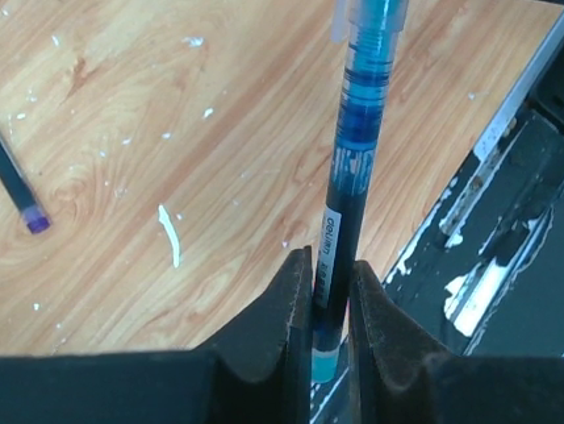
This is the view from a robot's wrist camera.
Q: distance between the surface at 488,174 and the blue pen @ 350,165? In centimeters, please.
23.3 cm.
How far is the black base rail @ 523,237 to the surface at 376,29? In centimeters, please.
25.6 cm.
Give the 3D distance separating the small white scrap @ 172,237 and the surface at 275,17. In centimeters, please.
14.3 cm.
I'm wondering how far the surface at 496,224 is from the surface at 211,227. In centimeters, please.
17.1 cm.
